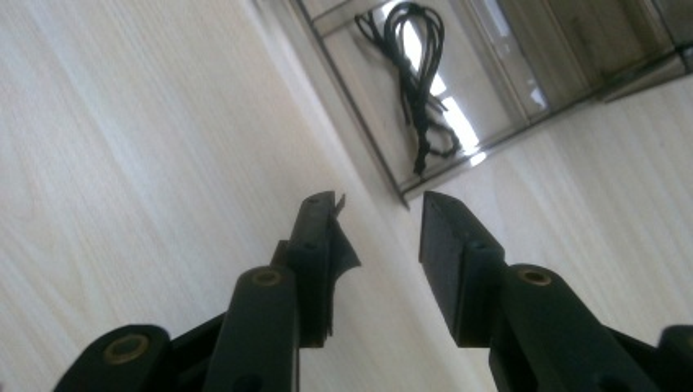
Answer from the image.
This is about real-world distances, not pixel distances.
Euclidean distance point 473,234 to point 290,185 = 10.0cm
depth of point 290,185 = 15.9cm
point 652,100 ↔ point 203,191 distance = 20.3cm
